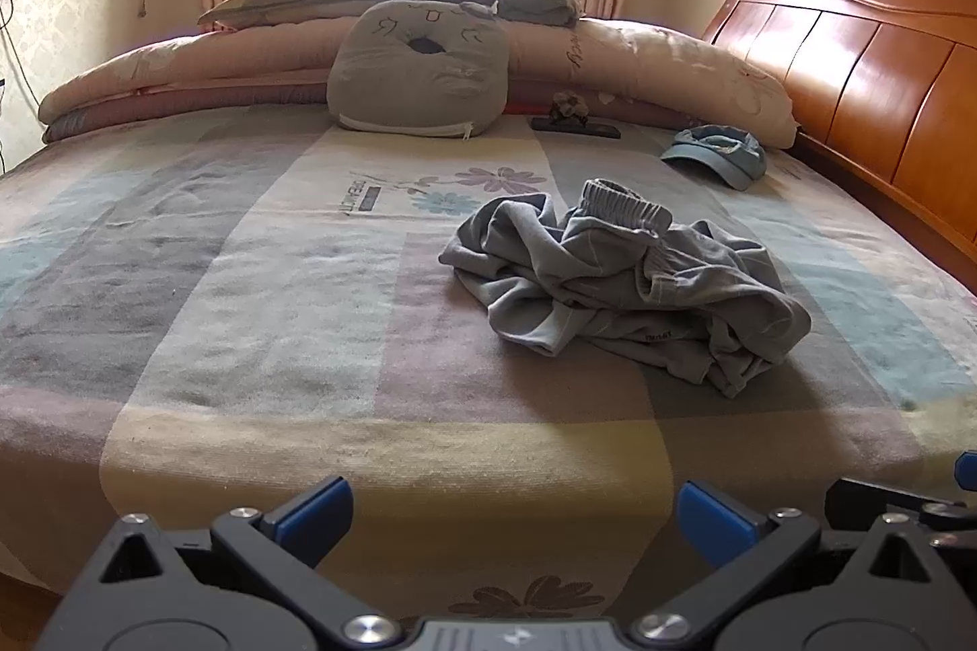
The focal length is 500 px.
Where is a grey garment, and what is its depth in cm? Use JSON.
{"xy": [696, 302], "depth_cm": 27.8}
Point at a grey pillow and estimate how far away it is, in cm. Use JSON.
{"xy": [415, 66], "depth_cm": 70.9}
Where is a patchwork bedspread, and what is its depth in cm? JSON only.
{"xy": [225, 312], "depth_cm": 32.7}
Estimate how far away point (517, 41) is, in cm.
83.1
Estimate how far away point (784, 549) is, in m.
0.078
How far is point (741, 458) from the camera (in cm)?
28.4
